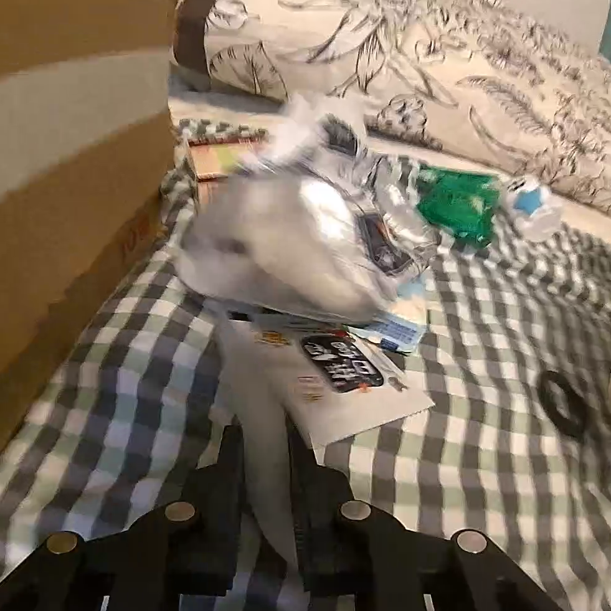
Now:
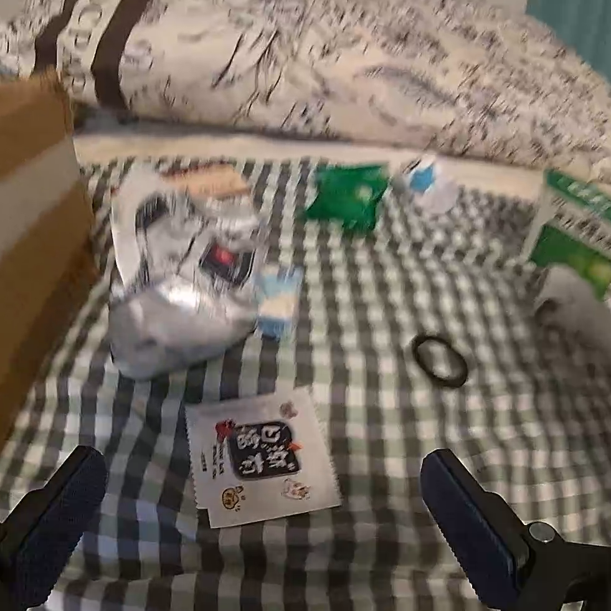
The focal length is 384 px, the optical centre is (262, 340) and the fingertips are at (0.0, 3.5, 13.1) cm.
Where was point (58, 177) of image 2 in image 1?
[146, 91]
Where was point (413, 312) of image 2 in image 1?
[533, 345]
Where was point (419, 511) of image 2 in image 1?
[548, 580]
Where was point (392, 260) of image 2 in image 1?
[505, 282]
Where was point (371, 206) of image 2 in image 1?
[484, 218]
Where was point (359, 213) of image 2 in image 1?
[471, 224]
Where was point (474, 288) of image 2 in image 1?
[581, 327]
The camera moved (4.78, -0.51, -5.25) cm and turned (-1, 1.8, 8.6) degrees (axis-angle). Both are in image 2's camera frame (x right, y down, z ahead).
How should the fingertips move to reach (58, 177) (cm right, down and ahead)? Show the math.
Same point in image 1: (146, 91)
Lens distortion: too large to triangulate
Depth by eye ≈ 17.6 cm
Right of the camera ≈ -11.2 cm
Down from the camera ≈ -9.0 cm
From the fingertips = (right, down, depth) - fingertips = (-11.2, -9.0, 17.6) - (0.0, 3.5, 13.1) = (-11.2, -12.5, 4.5) cm
Between the fingers? no
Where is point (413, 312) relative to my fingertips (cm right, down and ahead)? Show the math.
Same point in image 1: (533, 345)
Lens distortion: too large to triangulate
Depth by eye ≈ 23.4 cm
Right of the camera ≈ 9.7 cm
Down from the camera ≈ -1.8 cm
From the fingertips = (right, down, depth) - fingertips = (9.7, -1.8, 23.4) - (0.0, 3.5, 13.1) = (9.7, -5.3, 10.3) cm
Between the fingers? no
